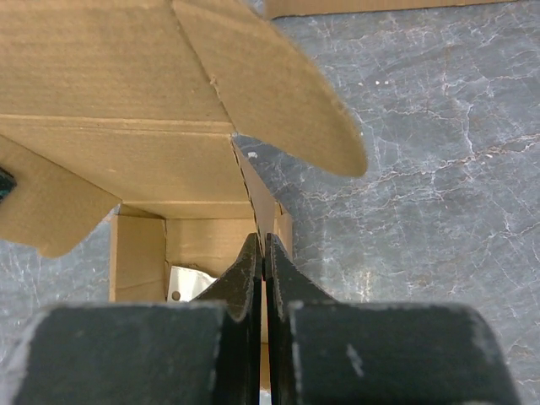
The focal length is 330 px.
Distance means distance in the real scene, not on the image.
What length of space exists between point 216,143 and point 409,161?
0.19m

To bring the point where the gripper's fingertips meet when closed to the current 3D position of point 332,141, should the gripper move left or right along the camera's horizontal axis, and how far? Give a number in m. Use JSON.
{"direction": "right", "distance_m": 0.019}

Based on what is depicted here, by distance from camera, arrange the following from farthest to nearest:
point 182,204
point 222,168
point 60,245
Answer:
point 182,204 → point 60,245 → point 222,168

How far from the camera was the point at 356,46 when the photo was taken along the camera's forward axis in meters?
0.27

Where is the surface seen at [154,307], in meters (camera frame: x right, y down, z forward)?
(-0.012, 0.011, 0.034)

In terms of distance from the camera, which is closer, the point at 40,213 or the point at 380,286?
the point at 40,213

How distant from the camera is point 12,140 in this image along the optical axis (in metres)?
0.13

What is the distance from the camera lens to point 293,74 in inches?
2.81

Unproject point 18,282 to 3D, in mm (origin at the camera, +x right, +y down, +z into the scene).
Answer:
(-222, 70, 289)

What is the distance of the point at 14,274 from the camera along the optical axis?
290 mm

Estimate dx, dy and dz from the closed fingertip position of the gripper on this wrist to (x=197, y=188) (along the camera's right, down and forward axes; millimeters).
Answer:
(-36, -26, 29)

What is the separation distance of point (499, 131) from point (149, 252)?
279mm

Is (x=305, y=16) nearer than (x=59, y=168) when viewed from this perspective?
No

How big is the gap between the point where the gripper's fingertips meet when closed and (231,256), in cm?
11.4

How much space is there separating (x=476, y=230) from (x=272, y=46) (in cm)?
24.2

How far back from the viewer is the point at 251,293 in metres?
0.09

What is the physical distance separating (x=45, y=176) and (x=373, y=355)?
0.542 ft

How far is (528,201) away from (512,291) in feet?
0.22

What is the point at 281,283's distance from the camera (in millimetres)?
91

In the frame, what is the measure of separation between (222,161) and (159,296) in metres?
0.16

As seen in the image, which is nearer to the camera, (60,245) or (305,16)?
(60,245)

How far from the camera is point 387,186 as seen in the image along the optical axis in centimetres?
25.7

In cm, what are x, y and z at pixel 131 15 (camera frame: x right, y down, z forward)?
(-2.8, -3.8, 6.7)

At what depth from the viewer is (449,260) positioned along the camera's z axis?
245 millimetres

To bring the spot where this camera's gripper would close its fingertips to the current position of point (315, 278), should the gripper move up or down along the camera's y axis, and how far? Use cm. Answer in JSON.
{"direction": "down", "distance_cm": 4.1}

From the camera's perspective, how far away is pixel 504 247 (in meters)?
0.24

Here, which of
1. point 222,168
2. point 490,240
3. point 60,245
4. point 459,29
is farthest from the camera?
point 459,29
